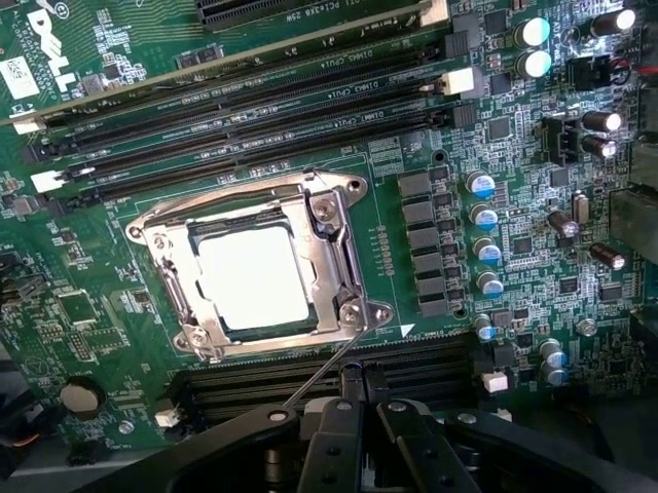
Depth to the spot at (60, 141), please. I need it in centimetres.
Its depth is about 14.7 centimetres.
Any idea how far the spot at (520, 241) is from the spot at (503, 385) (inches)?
Straight line: 2.3 inches.
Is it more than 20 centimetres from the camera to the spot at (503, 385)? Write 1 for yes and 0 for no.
0
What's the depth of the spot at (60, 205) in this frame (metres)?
0.148 metres from the camera.
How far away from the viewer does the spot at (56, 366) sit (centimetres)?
20.6 centimetres.
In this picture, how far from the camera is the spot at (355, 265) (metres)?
0.162 metres.
